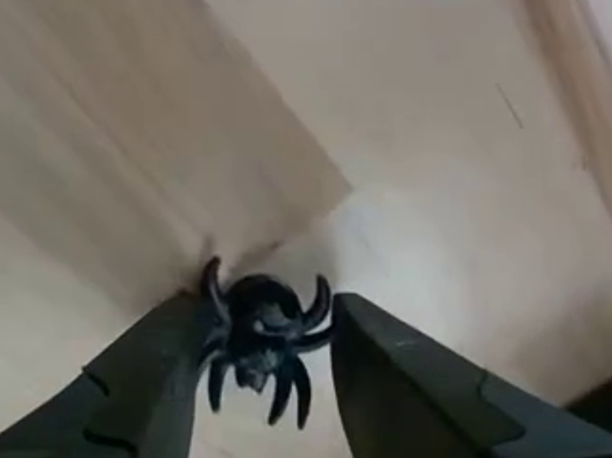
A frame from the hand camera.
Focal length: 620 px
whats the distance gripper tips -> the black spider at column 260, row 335 It's 4 mm.
